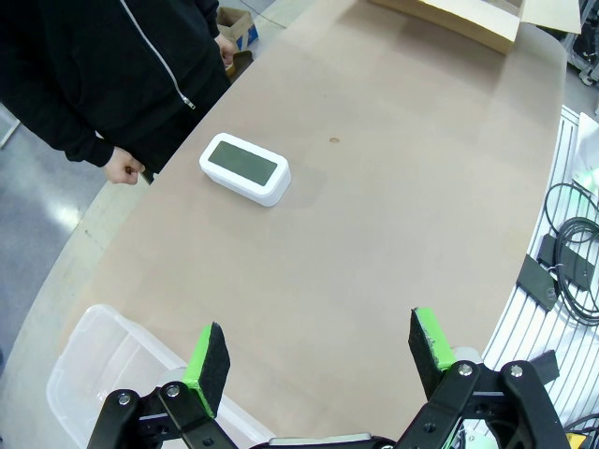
The depth gap between the surface at (448, 360) and the farther surface at (80, 145) is 46.8 cm.
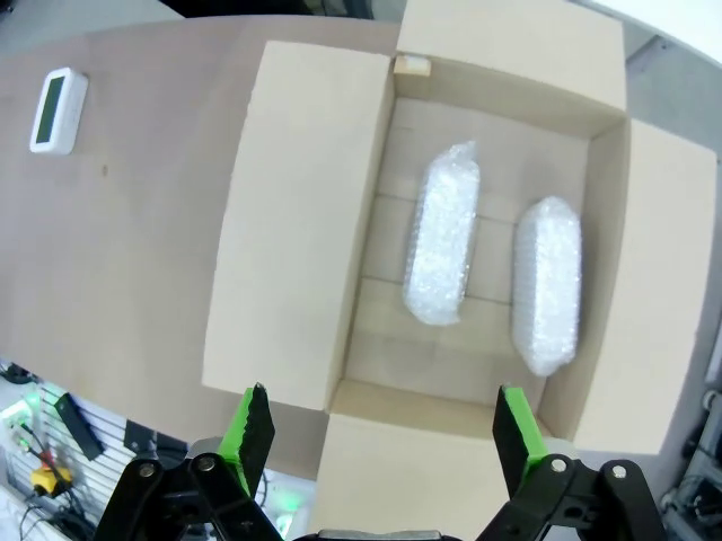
The depth gap between the surface at (458, 46) and the farther surface at (40, 231) is 18.1 cm.
